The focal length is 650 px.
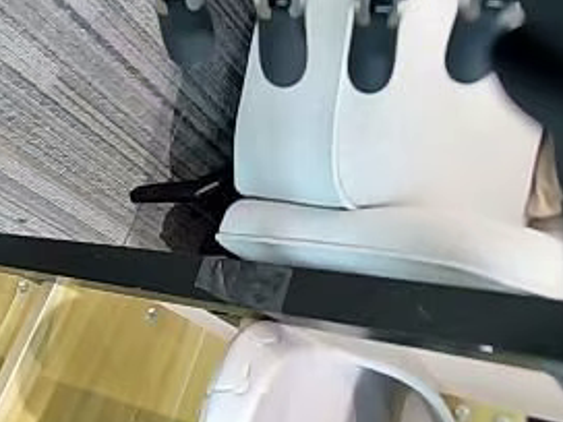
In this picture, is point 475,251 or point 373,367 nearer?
point 373,367

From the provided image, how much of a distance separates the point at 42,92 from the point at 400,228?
16.36 inches

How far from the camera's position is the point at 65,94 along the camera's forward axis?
2.469 feet

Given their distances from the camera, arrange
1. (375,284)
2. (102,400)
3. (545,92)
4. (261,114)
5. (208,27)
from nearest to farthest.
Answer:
1. (545,92)
2. (208,27)
3. (375,284)
4. (102,400)
5. (261,114)

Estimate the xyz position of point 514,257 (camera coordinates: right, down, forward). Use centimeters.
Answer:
(21.1, 4.3, 56.4)

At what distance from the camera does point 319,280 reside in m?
0.30

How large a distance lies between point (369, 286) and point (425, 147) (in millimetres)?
380

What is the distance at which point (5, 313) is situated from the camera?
602mm

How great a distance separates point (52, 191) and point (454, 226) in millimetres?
443

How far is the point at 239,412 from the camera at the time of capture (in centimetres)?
30.0

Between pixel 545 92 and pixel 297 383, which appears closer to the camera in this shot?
pixel 545 92

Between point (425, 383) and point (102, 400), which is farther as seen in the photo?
point (102, 400)

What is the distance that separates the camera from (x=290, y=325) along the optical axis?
0.32m

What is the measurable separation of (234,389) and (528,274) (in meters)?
0.35

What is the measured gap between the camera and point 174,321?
50.5cm

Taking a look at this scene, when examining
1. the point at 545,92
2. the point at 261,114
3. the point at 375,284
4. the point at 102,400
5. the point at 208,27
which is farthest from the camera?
the point at 261,114

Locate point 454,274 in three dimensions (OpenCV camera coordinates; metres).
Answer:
(0.158, 0.058, 0.574)

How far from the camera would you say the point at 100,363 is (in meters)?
0.47

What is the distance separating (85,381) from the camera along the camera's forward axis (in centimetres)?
46.0

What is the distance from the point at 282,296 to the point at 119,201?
54.1 cm

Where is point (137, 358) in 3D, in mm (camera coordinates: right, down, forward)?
(-101, 106, 485)

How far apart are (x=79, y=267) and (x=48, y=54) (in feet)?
1.34

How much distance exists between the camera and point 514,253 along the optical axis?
0.57 metres
